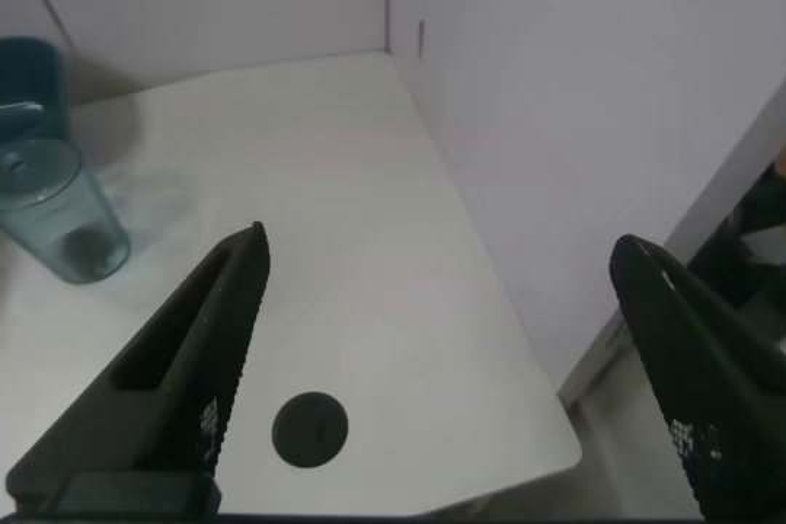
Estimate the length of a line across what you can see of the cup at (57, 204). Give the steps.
Actual size ≈ 7.7 cm
Edge pixels: (23, 246), (85, 171)
Size in the image = √((85 - 23)² + (246 - 171)²) = 97 px
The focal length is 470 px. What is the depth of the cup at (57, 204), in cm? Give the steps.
Depth = focal length · actual size / size in the image = 470 · 7.7 / 97 = 37.3 cm
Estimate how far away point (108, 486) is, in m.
0.06
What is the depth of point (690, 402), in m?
0.09
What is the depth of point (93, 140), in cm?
55.3
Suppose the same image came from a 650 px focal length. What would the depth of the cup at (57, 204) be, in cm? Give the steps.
Depth = focal length · actual size / size in the image = 650 · 7.7 / 97 = 51.6 cm
